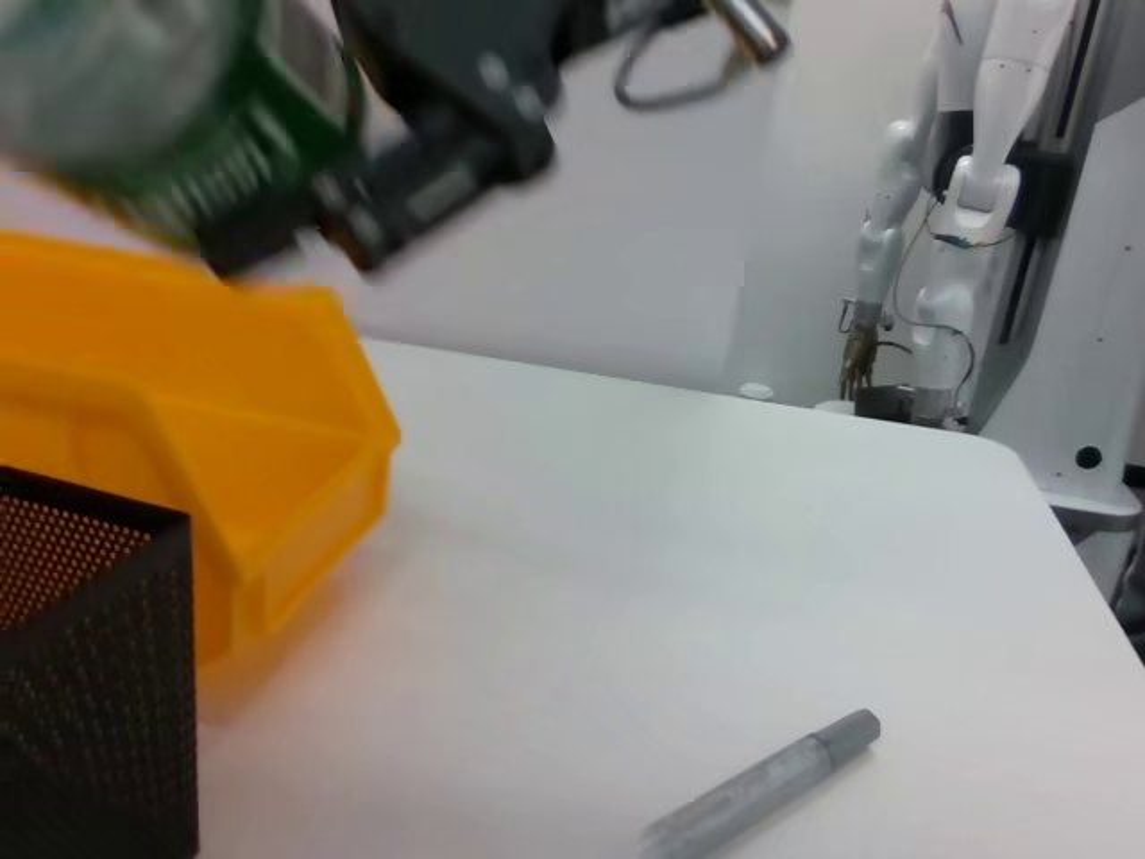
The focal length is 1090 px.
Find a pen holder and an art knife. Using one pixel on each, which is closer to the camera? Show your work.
Pen holder: at (90, 680), depth ≈ 25.2 cm
Art knife: at (761, 807), depth ≈ 35.3 cm
Depths: 25.2 < 35.3
Closer to the camera: pen holder
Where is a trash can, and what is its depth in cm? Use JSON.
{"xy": [217, 412], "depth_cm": 47.7}
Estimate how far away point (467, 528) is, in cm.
53.2
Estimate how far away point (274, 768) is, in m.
0.357
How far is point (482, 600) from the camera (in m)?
0.470
